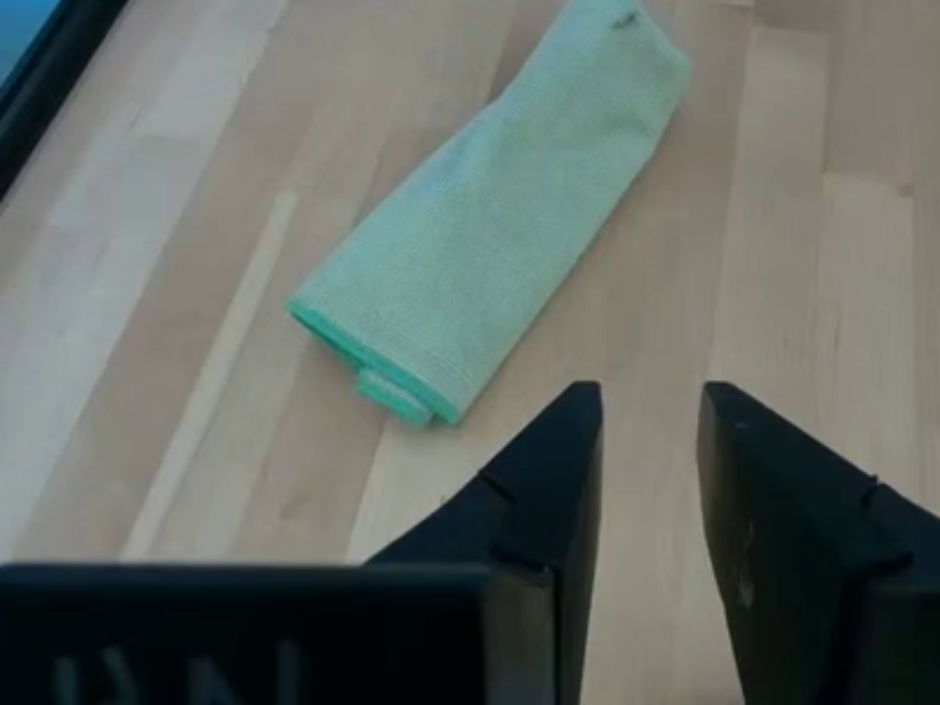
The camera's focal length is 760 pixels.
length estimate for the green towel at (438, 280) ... 23.0 cm
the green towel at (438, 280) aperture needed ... 8.8 cm
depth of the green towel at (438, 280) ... 35.3 cm
